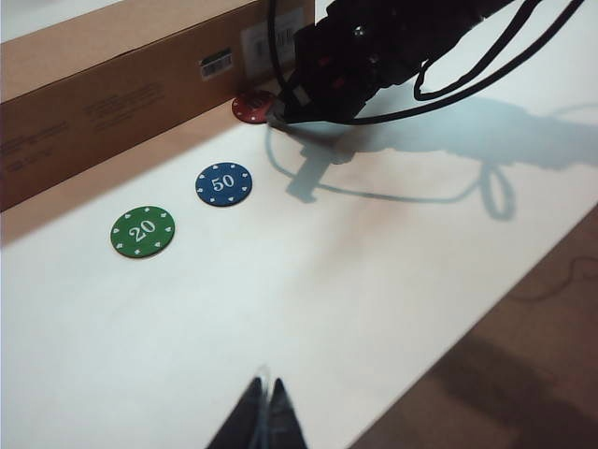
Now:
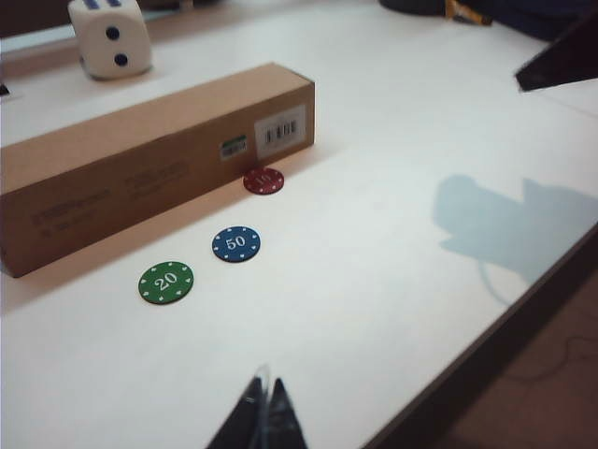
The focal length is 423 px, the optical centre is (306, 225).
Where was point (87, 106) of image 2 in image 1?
[46, 12]
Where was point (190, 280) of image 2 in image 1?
[170, 229]
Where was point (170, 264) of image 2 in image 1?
[147, 209]
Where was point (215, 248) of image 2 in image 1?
[199, 189]
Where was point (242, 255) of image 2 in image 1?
[231, 198]
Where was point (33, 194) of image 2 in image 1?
out of view
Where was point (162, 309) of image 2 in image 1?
[138, 264]
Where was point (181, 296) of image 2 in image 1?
[161, 248]
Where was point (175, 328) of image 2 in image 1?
[154, 287]
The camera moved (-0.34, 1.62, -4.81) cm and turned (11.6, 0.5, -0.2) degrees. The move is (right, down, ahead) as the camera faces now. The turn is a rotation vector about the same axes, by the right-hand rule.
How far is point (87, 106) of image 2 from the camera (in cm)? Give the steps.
Match in image 1: (46, 12)
Lens distortion: small
Without the rotation = (46, 12) rotated by (-11.6, -0.5, 0.2) degrees = (61, 109)
Shift in x = 61 − 87 = -26 px
Pixels from centre = 61 − 306 = -245 px
Depth = (focal length × move right − pixels from centre × move ahead) / shift = (423 × (-0.34) − (-245) × (-4.81)) / (-26) = (-143.82 − 1178.45) / (-26) = -1322.27 / (-26) = 50.9 cm
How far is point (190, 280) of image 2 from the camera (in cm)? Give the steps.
Match in image 1: (170, 229)
Lens distortion: small
Without the rotation = (170, 229) rotated by (-11.6, -0.5, 0.2) degrees = (163, 316)
Shift in y = 316 − 280 = 36 px
Pixels from centre = 316 − 225 = 91 px
Depth = (focal length × move down − pixels from centre × move ahead) / shift = (423 × 1.62 − 91 × (-4.81)) / 36 = (685.26 − (-437.71)) / 36 = 1122.97 / 36 = 31.2 cm
